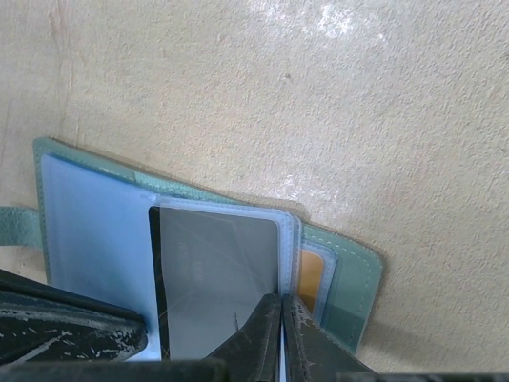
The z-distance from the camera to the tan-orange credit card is 146 mm.
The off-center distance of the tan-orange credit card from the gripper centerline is 9 mm right.
